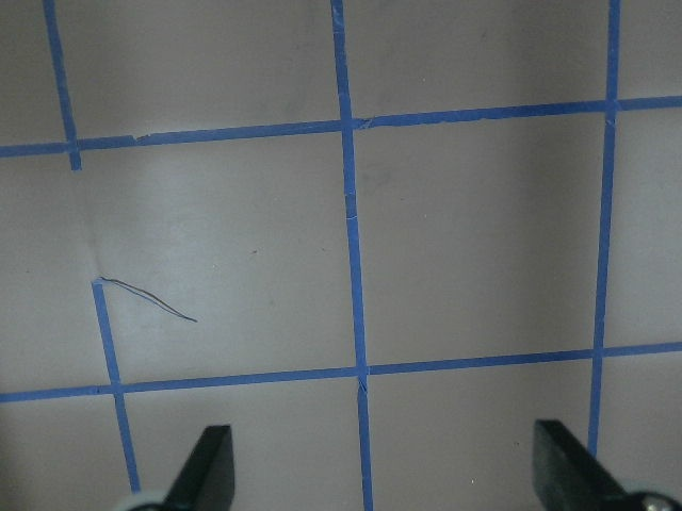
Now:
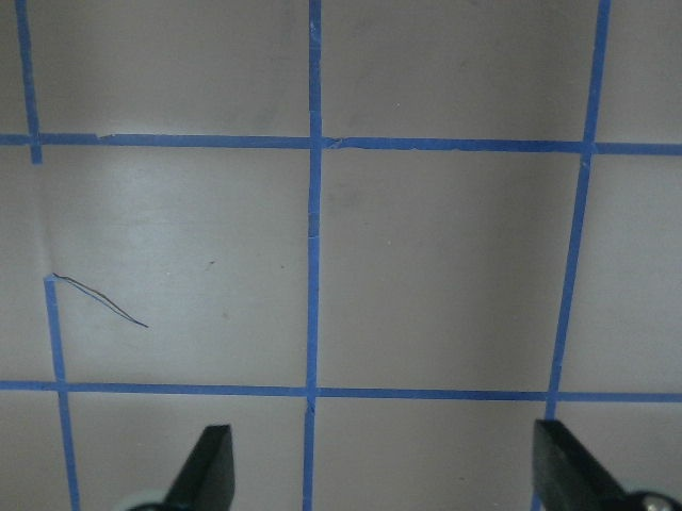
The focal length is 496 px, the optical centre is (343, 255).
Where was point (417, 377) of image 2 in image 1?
[462, 347]
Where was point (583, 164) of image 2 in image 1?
[608, 122]
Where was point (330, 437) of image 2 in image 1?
[382, 414]
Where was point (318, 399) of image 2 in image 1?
[369, 377]
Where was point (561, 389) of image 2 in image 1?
[605, 344]
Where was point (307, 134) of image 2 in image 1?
[337, 117]
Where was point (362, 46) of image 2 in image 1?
[385, 26]
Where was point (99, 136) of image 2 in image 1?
[136, 138]
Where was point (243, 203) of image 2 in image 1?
[280, 191]
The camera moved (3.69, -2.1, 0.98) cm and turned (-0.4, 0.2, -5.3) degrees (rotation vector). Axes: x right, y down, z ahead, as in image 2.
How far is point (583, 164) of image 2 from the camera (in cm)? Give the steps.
Match in image 1: (608, 122)
Lens distortion: small
With the camera's turn undone = (608, 122) rotated by (0.4, -0.2, 5.3) degrees = (618, 144)
Shift in x = 618 - 583 = 35 px
Pixels from centre = 618 - 343 = 275 px
Depth = (focal length * move right - pixels from centre * move ahead) / shift = (496 * 3.69 - 275 * 0.98) / 35 = (1830.24 - 269.5) / 35 = 1560.74 / 35 = 44.6 cm
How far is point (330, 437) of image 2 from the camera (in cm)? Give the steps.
Match in image 1: (382, 414)
Lens distortion: small
With the camera's turn undone = (382, 414) rotated by (0.4, -0.2, 5.3) degrees = (366, 413)
Shift in x = 366 - 330 = 36 px
Pixels from centre = 366 - 343 = 23 px
Depth = (focal length * move right - pixels from centre * move ahead) / shift = (496 * 3.69 - 23 * 0.98) / 36 = (1830.24 - 22.54) / 36 = 1807.7 / 36 = 50.2 cm
